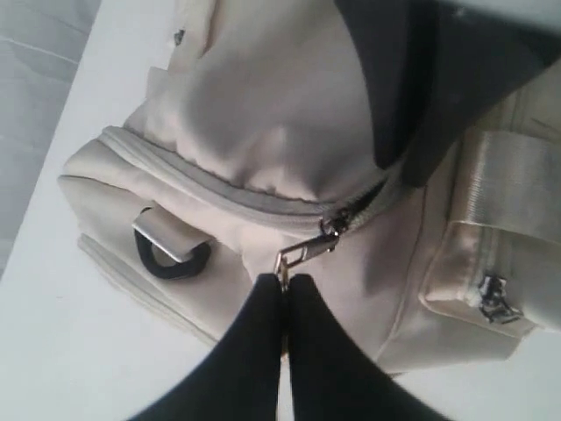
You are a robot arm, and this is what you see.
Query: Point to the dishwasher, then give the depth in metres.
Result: The camera can't see the dishwasher from here.
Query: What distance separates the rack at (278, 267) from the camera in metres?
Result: There isn't a rack in this view.
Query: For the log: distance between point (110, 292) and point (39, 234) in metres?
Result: roughly 0.186 m
